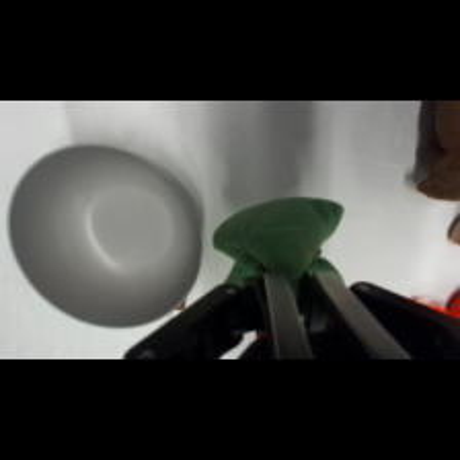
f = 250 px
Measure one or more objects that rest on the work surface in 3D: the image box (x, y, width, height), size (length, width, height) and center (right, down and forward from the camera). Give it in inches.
- gray bowl: [10, 146, 191, 181], [6.6, 6.3, 2.3], [-4.5, 0.4, 10.0] in

